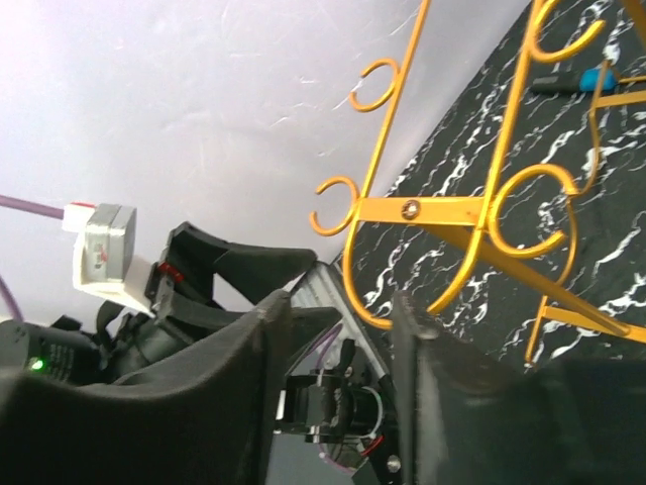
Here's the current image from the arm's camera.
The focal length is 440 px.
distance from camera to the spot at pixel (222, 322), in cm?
approximately 29.1 centimeters
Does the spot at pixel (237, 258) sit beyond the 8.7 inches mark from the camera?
yes
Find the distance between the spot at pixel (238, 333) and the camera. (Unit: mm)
approximately 104 millimeters
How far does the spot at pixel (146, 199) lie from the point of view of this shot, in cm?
approximately 63.8 centimeters
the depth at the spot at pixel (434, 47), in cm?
approximately 64.0 centimeters
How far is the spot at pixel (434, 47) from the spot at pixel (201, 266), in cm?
approximately 48.6 centimeters
